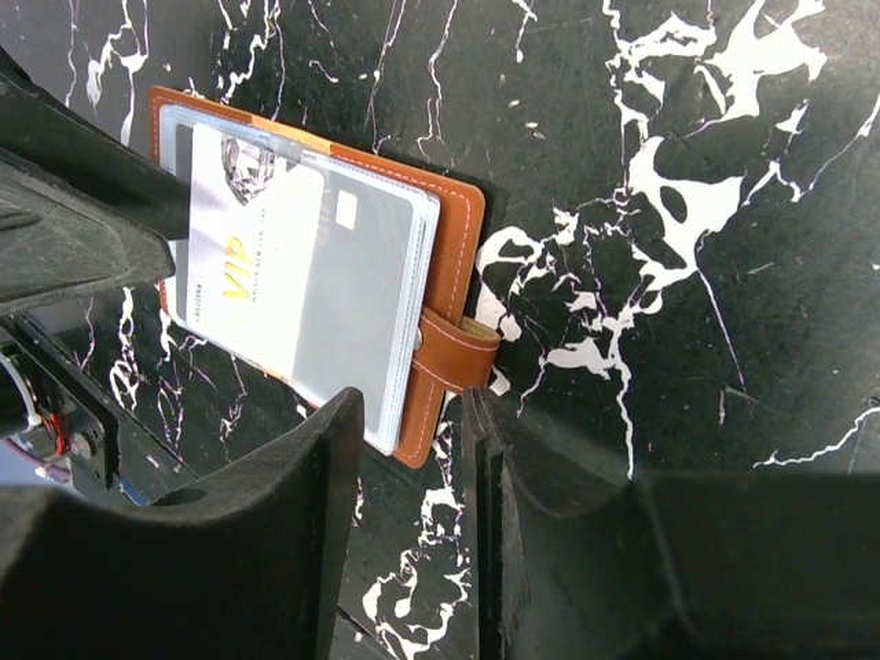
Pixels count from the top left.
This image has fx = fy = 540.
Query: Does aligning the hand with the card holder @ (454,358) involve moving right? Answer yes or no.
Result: Yes.
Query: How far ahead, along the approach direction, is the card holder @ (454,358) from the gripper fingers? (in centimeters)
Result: 2.1
